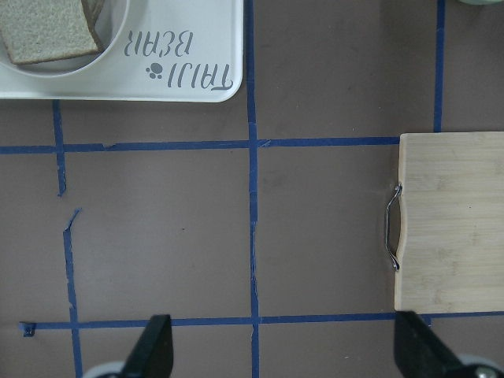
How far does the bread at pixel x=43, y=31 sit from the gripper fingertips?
About 42.7 cm.
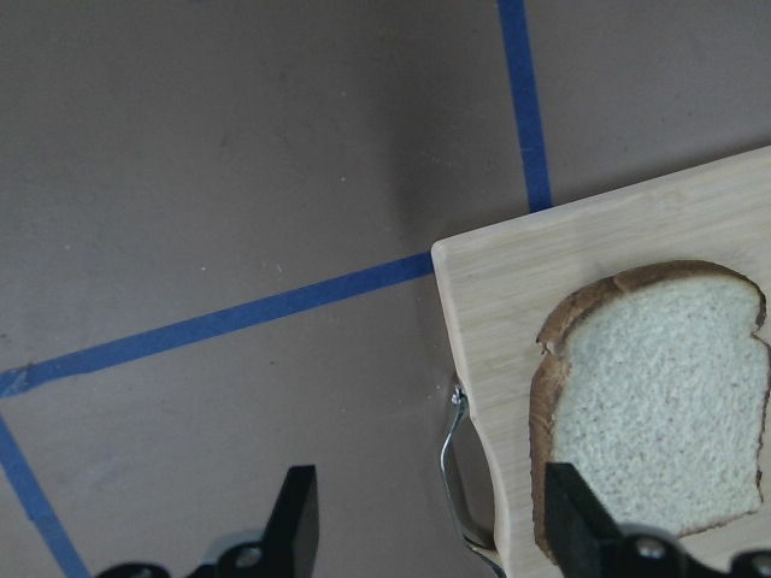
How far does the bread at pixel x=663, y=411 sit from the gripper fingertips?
About 13.5 cm.
